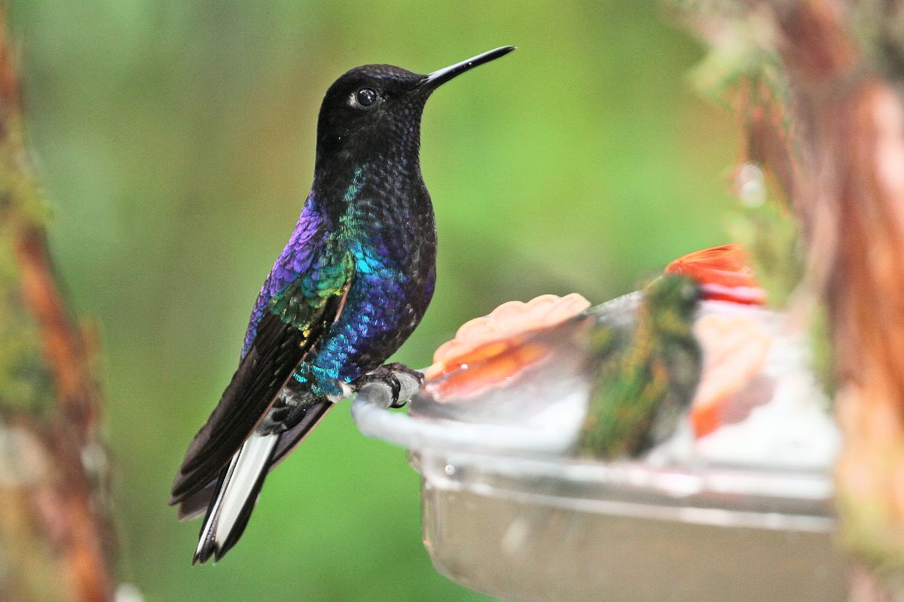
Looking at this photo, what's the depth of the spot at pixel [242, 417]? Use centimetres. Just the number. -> 27.4
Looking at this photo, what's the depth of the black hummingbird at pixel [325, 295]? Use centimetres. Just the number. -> 29.3
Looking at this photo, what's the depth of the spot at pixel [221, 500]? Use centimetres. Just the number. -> 29.6
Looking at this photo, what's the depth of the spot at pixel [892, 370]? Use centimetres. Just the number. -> 15.9
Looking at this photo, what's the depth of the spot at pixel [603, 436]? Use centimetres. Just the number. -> 18.6
